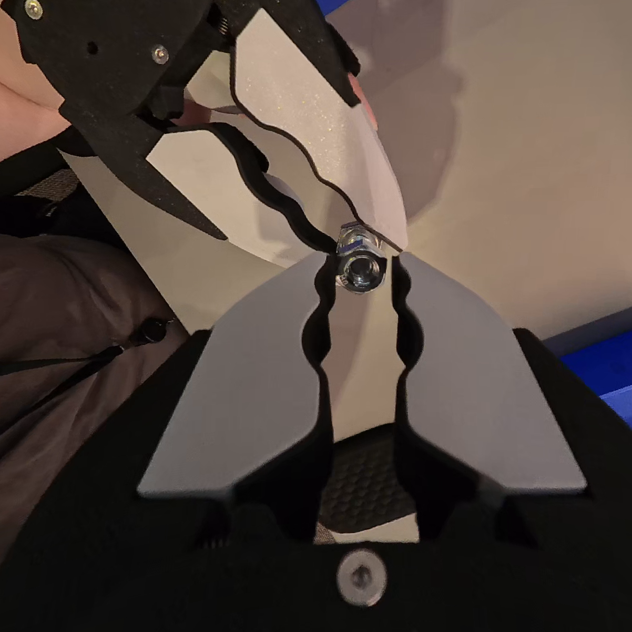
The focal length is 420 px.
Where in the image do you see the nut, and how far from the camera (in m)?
(352, 239), 0.152 m

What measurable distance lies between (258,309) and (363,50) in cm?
36.9

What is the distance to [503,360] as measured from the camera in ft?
0.276

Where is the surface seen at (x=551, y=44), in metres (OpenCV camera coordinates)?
(0.215, -0.249, 0.341)

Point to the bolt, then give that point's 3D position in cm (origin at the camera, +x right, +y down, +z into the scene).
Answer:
[360,272], at (1.6, -1.6, 14.0)

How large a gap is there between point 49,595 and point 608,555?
71mm

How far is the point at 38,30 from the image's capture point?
14.2cm

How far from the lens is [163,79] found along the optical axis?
5.63 inches

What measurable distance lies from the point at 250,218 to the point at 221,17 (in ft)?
0.219

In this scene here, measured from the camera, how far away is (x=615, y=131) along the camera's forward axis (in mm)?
358

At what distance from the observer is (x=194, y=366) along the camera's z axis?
0.299 ft

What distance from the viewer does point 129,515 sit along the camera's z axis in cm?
6.7

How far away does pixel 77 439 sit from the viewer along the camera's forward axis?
0.479 meters

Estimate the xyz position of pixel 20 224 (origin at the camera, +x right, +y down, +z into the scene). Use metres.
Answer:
(-0.470, -0.156, 0.742)

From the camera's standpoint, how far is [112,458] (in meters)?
0.075
